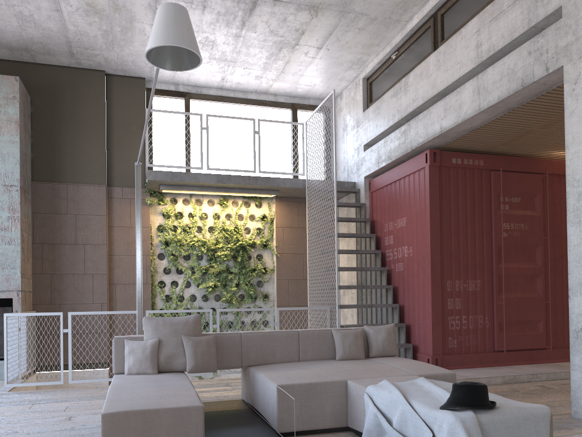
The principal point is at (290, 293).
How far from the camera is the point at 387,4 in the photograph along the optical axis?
22.3 ft

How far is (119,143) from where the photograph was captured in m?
8.76

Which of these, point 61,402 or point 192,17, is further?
point 192,17

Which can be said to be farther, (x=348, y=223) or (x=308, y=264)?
(x=348, y=223)

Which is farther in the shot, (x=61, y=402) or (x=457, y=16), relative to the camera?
(x=457, y=16)

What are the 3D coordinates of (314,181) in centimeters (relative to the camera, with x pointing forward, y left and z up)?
(831, -38, 187)

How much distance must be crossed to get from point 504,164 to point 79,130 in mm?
6875

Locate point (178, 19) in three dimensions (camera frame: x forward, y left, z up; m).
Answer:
(3.80, 0.86, 2.09)

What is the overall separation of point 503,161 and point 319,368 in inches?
185

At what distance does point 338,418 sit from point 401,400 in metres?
1.02

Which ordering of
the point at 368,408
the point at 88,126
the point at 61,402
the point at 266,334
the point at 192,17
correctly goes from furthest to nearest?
1. the point at 88,126
2. the point at 192,17
3. the point at 61,402
4. the point at 266,334
5. the point at 368,408

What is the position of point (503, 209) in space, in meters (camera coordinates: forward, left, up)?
(7.34, -3.13, 1.24)

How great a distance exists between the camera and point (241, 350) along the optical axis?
5.10 meters

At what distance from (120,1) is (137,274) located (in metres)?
3.82

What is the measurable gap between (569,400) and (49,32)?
848 cm

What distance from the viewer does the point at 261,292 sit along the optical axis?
9.48m

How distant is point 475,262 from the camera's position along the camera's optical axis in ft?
23.6

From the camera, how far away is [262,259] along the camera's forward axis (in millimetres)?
9587

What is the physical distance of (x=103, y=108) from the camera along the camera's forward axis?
8.57m

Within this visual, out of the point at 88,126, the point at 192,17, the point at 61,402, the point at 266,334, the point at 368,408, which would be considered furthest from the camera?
the point at 88,126

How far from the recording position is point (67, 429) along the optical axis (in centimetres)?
443

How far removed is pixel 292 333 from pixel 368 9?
15.7 ft

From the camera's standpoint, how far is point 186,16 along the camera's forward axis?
3865 millimetres
